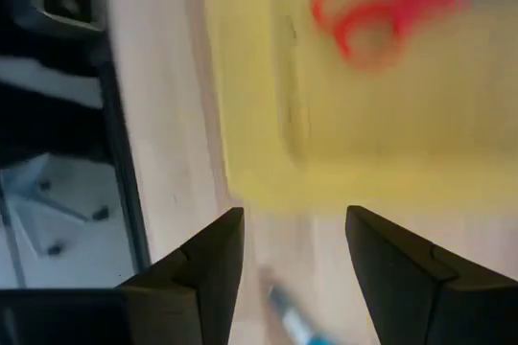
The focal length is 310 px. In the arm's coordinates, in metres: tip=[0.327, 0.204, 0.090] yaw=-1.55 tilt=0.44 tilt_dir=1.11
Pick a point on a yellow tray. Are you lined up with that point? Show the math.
Yellow tray: at (445, 128)
Going straight down, the gripper lands at: (347, 178)
Offset right in the image ≈ 0.053 m
Offset up in the image ≈ 0.032 m
Image right, in the arm's axes = (cos(yaw), sin(yaw)) = (cos(-1.55), sin(-1.55)) = (0.021, -1.000)
Image up, in the arm's axes = (-sin(yaw), cos(yaw)) = (1.000, 0.021)
Move = offset right × image right + offset up × image up = 0.053 × (0.021, -1.000) + 0.032 × (1.000, 0.021) = (0.033, -0.052) m
Target = tip + move = (0.327, 0.204) + (0.033, -0.052) = (0.360, 0.152) m
Distance to move = √(0.033² + (-0.052)²) = 0.062 m
Lined up (within 0.02 m)? 0.062 ≥ 0.02, so no
